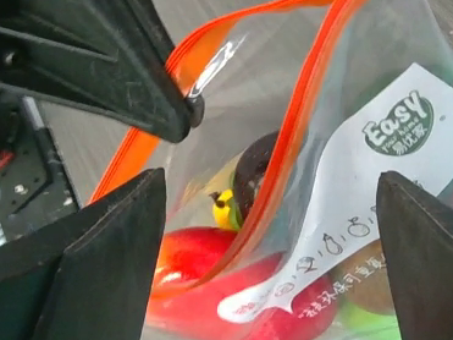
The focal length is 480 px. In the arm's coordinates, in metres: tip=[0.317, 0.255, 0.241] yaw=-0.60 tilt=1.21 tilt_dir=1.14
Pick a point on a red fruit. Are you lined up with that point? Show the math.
Red fruit: at (241, 339)
Spot straight below the gripper: (277, 182)
Offset right in the image ≈ -0.046 m
Offset up in the image ≈ -0.056 m
Image right, in the arm's axes = (cos(yaw), sin(yaw)) = (cos(-0.60), sin(-0.60)) = (0.825, -0.565)
Image up, in the arm's axes = (-sin(yaw), cos(yaw)) = (0.565, 0.825)
Move = offset right × image right + offset up × image up = -0.046 × (0.825, -0.565) + (-0.056) × (0.565, 0.825) = (-0.070, -0.020) m
Goal = tip + move = (0.317, 0.255) + (-0.070, -0.020) = (0.247, 0.235) m
Distance to move = √((-0.070)² + (-0.020)²) = 0.073 m
Lined up (within 0.02 m)? 0.073 ≥ 0.02, so no
